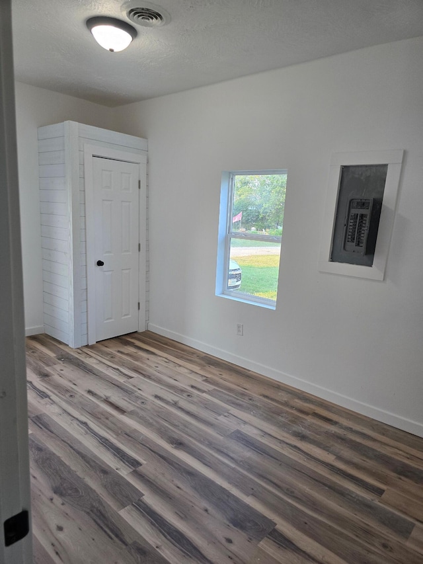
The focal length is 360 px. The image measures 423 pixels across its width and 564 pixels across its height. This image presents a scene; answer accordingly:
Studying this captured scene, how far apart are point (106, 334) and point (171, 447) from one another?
2.13 m

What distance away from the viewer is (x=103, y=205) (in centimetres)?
396

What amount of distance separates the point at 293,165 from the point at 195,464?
2448 mm

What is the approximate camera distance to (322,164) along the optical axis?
2.96 m

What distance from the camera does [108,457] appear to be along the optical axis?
89.9 inches

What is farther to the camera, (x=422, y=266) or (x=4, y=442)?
(x=422, y=266)

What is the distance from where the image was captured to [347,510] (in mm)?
1972

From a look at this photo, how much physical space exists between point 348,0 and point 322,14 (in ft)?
0.63

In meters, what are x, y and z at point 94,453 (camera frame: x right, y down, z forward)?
(-0.75, 1.09, 2.31)

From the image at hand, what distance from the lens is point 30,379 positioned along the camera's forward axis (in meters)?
3.21

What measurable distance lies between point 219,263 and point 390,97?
2052 millimetres

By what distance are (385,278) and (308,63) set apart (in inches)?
71.7

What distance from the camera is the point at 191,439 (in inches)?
98.7

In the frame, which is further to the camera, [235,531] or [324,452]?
[324,452]

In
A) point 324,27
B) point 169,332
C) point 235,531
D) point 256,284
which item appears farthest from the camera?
point 169,332

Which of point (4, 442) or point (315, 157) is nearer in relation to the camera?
point (4, 442)

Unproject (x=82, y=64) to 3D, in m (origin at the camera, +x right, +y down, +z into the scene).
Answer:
(-1.14, -1.92, 3.20)

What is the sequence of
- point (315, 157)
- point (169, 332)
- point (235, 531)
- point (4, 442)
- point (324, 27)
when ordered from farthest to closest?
point (169, 332) → point (315, 157) → point (324, 27) → point (235, 531) → point (4, 442)

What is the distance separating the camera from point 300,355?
325cm

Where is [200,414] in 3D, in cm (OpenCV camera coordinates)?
(-8, 103, 281)

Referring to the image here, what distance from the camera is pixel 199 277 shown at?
13.1ft

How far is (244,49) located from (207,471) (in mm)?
2974

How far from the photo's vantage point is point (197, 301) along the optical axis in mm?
4043
